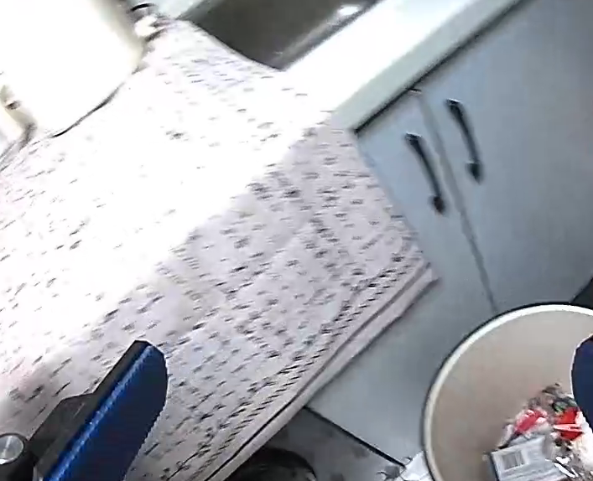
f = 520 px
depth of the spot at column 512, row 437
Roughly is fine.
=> I'd estimate 60 centimeters.
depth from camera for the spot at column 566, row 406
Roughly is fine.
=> The spot at column 566, row 406 sits about 58 centimeters away.
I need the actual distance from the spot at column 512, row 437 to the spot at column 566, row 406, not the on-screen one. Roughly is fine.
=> It comes to 8 centimeters.
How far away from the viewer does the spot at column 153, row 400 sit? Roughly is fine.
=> About 11 centimeters from the camera.
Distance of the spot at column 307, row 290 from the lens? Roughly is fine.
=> It's about 54 centimeters away.
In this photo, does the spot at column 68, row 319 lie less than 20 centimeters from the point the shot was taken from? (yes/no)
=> no
